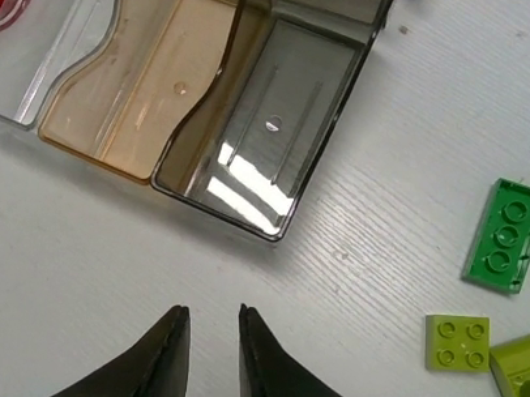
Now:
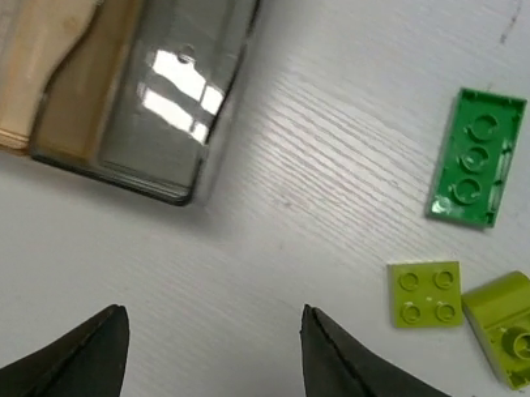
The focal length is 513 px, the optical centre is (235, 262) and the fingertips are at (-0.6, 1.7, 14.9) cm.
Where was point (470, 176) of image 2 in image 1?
[501, 249]
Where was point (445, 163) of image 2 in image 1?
[482, 237]
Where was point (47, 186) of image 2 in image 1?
[139, 215]
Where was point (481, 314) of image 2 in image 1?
[505, 364]
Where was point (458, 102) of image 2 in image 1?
[497, 189]
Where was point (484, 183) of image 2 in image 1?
[513, 257]
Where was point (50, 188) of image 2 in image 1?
[141, 217]
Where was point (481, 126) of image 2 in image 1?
[513, 210]
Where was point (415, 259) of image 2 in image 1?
[451, 313]
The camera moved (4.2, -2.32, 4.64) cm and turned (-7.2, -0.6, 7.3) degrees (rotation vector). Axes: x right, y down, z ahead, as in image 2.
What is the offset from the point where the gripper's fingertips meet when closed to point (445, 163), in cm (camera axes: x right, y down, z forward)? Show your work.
Match in image 1: (482, 237)
Lens distortion: small
Without the rotation = (482, 237) rotated by (7.2, 0.6, -7.3) degrees = (484, 139)
Parallax in x = 484 - 445 = 39 px
Pixels from centre = 484 - 235 = 249 px
Depth = (focal length * move right - pixels from centre * move ahead) / parallax = (513 * 4.2 - 249 * 4.64) / 39 = (2154.6 - 1155.36) / 39 = 999.24 / 39 = 25.6 cm
Right of the camera = (x - centre x) * depth / focal length = (445 - 235) * 25.6 / 513 = 10.5 cm
Down from the camera = (y - centre y) * depth / focal length = (163 - 262) * 25.6 / 513 = -4.9 cm
From the fingertips = (right, down, depth) - fingertips = (10.5, -4.9, 25.6) - (-0.6, 1.7, 14.9) = (11.1, -6.6, 10.7) cm
Between the fingers? no
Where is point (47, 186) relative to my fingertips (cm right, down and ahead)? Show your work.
Match in image 1: (139, 215)
Lens distortion: small
Without the rotation = (139, 215) rotated by (7.2, 0.6, -7.3) degrees = (133, 162)
Parallax in x = 133 - 47 = 86 px
Pixels from centre = 133 - 235 = -102 px
Depth = (focal length * move right - pixels from centre * move ahead) / parallax = (513 * 4.2 - (-102) * 4.64) / 86 = (2154.6 - (-473.28)) / 86 = 2627.88 / 86 = 30.6 cm
Right of the camera = (x - centre x) * depth / focal length = (47 - 235) * 30.6 / 513 = -11.2 cm
Down from the camera = (y - centre y) * depth / focal length = (186 - 262) * 30.6 / 513 = -4.5 cm
From the fingertips = (right, down, depth) - fingertips = (-11.2, -4.5, 30.6) - (-0.6, 1.7, 14.9) = (-10.6, -6.2, 15.7) cm
Between the fingers? no
